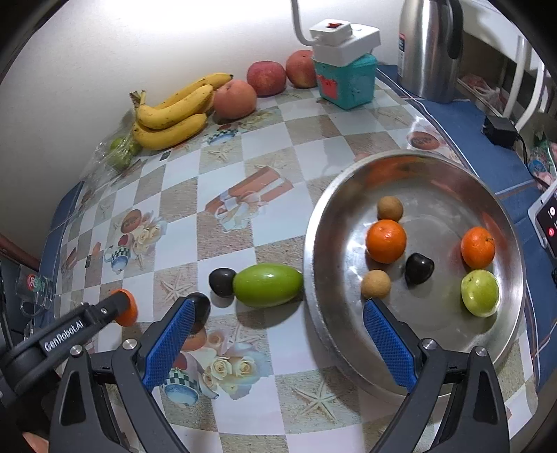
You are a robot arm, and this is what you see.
> Please tell me the depth of the steel tray located at (x=449, y=174) as seen from the camera. Use mm.
167 mm
> What depth would a depth sensor at the camera report for the point at (x=249, y=335), in mm?
177 mm
> Give the depth of the point at (x=172, y=70) relative to the camera. Use mm.
303 mm
> depth of the point at (x=273, y=310)
Use mm.
182 mm
